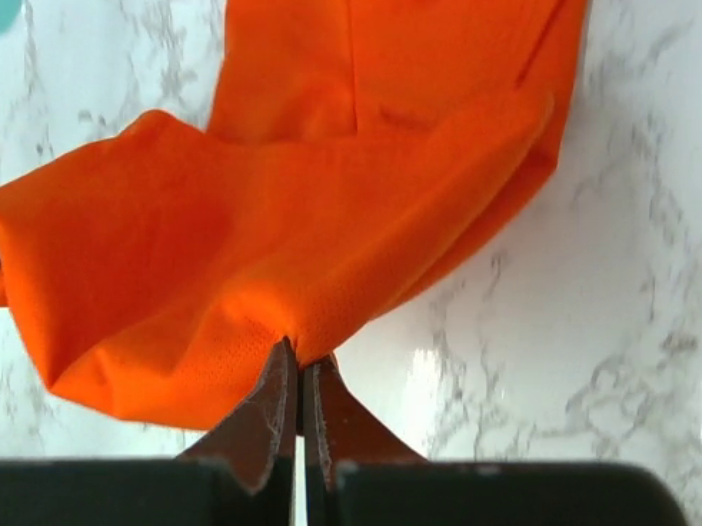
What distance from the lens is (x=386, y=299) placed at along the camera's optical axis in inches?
6.31

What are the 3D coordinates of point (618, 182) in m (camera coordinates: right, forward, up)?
(0.114, 0.247, 0.034)

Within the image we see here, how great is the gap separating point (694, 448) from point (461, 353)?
0.330ft

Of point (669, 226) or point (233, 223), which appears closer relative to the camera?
point (669, 226)

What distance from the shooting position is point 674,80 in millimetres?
240

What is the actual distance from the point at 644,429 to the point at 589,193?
0.103 metres

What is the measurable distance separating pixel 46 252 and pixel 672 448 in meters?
0.265

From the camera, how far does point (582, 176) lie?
254 millimetres

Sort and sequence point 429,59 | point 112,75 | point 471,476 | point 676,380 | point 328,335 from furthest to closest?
point 112,75 → point 429,59 → point 676,380 → point 328,335 → point 471,476

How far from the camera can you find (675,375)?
23.5cm

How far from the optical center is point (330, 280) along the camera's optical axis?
0.147 m

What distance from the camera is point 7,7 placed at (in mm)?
468

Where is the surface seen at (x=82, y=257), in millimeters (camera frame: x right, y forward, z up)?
(-111, 223, 2)

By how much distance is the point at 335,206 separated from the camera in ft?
0.875

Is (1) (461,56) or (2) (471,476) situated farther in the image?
(1) (461,56)

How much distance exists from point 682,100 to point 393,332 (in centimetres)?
16.2

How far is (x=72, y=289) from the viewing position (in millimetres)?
216

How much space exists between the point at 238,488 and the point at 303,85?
290 mm

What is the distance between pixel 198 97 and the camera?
14.24 inches

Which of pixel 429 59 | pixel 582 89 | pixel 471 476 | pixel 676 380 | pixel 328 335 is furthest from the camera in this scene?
pixel 429 59

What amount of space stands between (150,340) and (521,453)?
177 mm

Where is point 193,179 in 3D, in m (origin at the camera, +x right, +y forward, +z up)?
(-0.081, 0.284, 0.043)

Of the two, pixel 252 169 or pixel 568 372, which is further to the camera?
pixel 252 169
